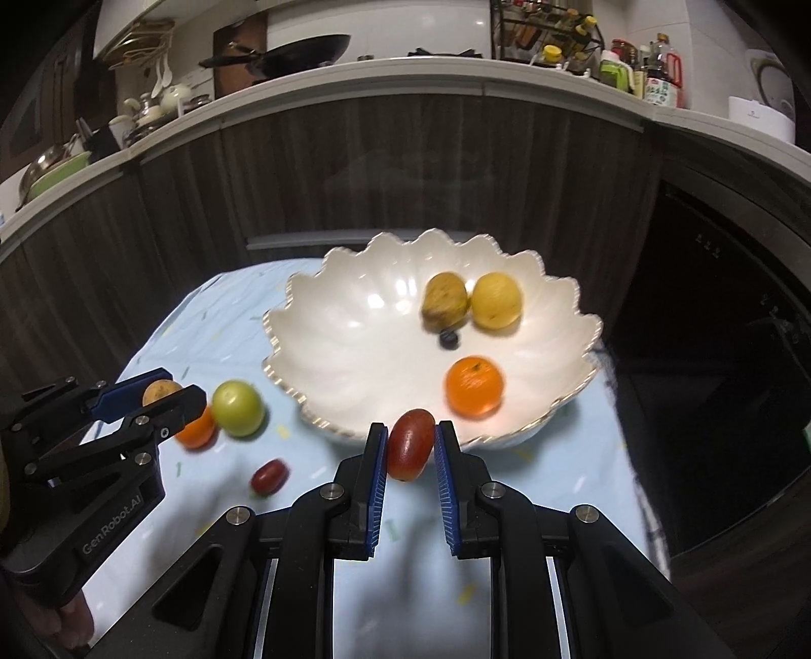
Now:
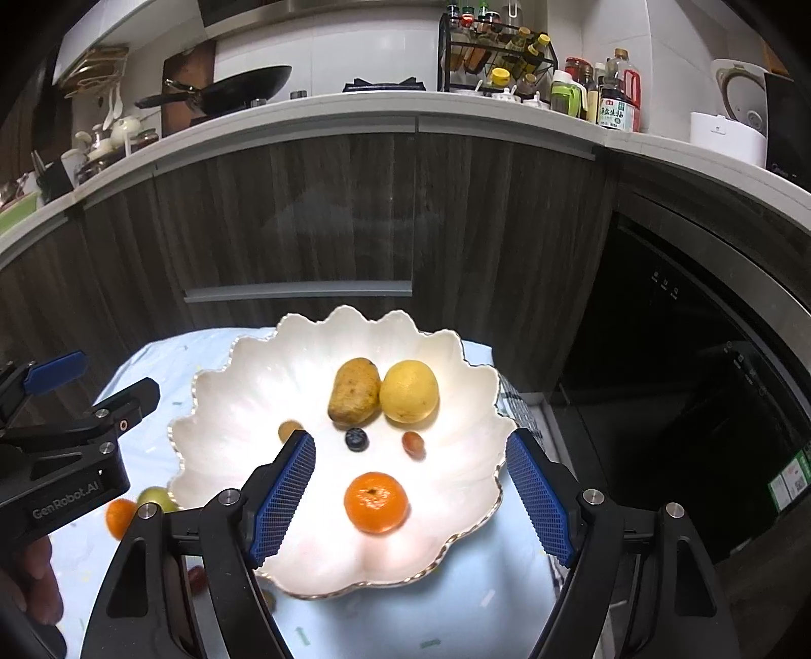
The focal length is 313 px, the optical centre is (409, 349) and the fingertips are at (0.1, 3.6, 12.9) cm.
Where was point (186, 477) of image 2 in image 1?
[284, 359]
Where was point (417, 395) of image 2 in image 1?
[508, 297]
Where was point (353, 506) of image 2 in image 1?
[453, 385]
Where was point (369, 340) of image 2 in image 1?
[456, 258]
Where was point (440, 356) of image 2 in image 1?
[523, 272]
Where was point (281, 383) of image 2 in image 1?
[371, 291]
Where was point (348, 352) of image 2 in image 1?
[436, 267]
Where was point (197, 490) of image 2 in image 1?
[295, 371]
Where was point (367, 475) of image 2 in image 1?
[467, 359]
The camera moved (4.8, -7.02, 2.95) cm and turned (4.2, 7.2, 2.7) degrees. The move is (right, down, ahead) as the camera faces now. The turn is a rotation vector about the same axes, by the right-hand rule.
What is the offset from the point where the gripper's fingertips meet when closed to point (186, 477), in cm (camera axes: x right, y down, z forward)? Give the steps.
Match in image 1: (284, 359)
Lens distortion: too large to triangulate
Estimated depth ≈ 18.0 cm
Right of the camera ≈ -17.2 cm
Down from the camera ≈ 9.8 cm
Offset = (right, down, depth) − fingertips = (-17.2, 9.8, 18.0) − (0.1, 3.6, 12.9) = (-17.3, 6.2, 5.1) cm
Would the fingertips close on that exact spot? no
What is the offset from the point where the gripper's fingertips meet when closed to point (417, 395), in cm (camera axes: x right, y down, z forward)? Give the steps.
Match in image 1: (508, 297)
Lens distortion: small
Without the rotation = (508, 297) rotated by (-4.2, -7.2, -2.7) degrees = (464, 318)
Parallax in y = 318 − 395 = -77 px
Pixels from centre = 318 − 349 = -31 px
Depth = (focal length × move down − pixels from centre × move ahead) ÷ parallax = (313 × (-7.02) − (-31) × 2.95) ÷ (-77) = (-2197.26 − (-91.45)) ÷ (-77) = -2105.81 ÷ (-77) = 27.3 cm
Right of the camera = (x − centre x) × depth ÷ focal length = (417 − 409) × 27.3 ÷ 313 = 0.7 cm
Down from the camera = (y − centre y) × depth ÷ focal length = (395 − 349) × 27.3 ÷ 313 = 4.0 cm
Offset = (right, down, depth) − fingertips = (0.7, 4.0, 27.3) − (0.1, 3.6, 12.9) = (0.6, 0.4, 14.4) cm
Would the fingertips close on that exact spot? no
